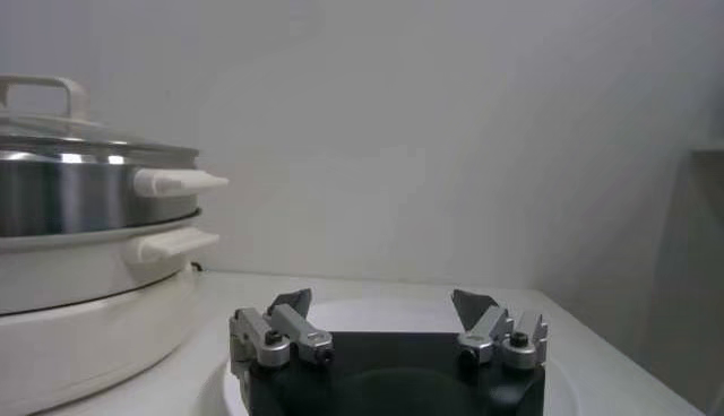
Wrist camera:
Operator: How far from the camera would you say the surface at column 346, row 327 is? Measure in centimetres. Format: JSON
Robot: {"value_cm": 45.7}
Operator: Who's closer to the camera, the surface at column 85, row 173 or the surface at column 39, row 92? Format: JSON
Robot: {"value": "surface at column 85, row 173"}
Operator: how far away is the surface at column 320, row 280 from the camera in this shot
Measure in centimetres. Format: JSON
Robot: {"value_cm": 68.8}
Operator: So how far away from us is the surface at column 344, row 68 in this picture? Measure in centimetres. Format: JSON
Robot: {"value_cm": 65.4}
